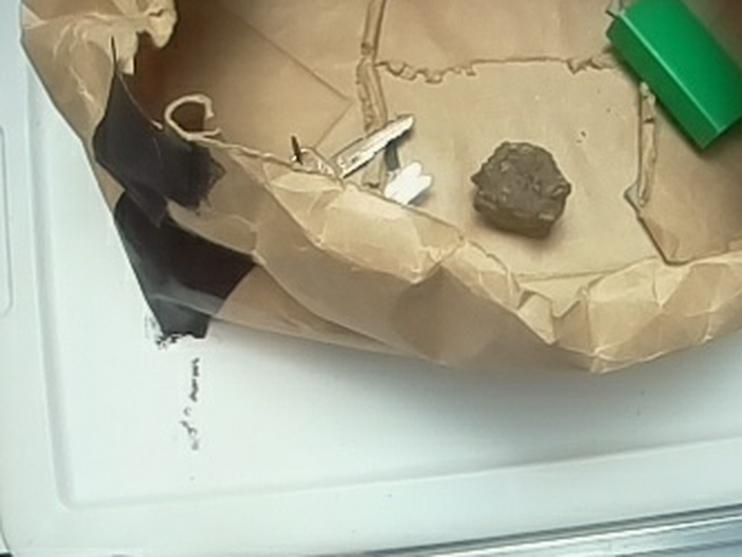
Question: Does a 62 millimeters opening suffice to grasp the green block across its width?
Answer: yes

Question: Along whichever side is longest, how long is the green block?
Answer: 63 millimeters

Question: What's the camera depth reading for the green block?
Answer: 277 millimeters

